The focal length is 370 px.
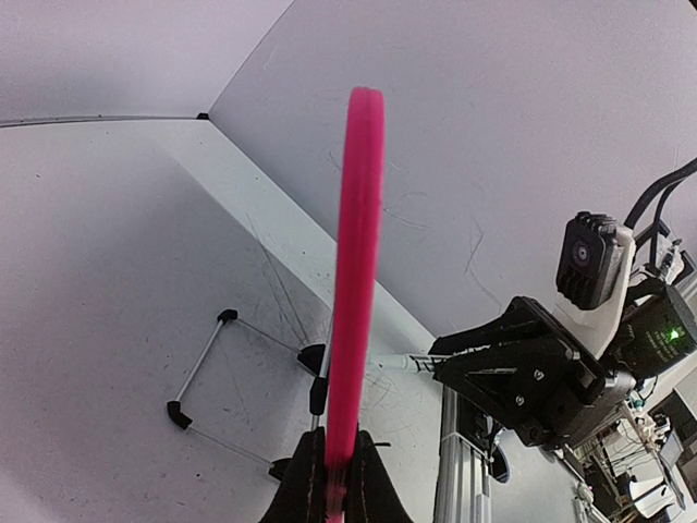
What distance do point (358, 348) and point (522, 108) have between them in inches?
27.38

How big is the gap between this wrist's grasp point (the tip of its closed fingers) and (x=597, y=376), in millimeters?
187

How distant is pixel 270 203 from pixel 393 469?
48.3 cm

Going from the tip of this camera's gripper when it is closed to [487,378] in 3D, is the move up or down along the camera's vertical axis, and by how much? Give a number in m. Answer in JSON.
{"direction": "down", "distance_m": 0.026}

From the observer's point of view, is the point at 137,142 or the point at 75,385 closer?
the point at 75,385

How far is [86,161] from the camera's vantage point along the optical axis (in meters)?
0.386

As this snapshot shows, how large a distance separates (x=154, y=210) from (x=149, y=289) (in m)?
0.130

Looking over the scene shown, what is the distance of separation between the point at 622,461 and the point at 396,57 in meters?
3.243

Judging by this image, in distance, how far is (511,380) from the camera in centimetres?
21.0

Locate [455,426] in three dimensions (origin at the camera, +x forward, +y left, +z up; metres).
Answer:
(0.527, -0.185, -0.272)

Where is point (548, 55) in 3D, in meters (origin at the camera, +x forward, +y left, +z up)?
(0.556, -0.396, 0.378)

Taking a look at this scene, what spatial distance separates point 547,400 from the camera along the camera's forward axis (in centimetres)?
20.5

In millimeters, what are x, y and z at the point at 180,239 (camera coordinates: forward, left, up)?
(423, 193, 19)

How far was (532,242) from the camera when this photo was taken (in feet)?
2.155

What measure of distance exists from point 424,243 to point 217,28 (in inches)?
22.72

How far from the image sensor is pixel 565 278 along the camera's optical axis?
8.20 inches

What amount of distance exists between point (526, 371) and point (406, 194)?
1.774 ft

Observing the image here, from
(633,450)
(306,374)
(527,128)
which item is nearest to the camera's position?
(306,374)

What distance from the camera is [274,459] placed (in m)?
0.298

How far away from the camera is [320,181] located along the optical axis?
754 millimetres

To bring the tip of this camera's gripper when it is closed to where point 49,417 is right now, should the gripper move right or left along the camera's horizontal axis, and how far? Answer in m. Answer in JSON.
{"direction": "left", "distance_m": 0.201}

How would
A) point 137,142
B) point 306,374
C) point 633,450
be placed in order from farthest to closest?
point 633,450
point 137,142
point 306,374

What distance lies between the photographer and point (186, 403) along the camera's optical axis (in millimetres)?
280

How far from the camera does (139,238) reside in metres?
0.374

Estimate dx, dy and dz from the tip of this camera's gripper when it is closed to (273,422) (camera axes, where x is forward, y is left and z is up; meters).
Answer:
(0.236, 0.063, -0.109)

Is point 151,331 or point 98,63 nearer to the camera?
point 151,331

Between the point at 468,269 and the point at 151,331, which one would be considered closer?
the point at 151,331
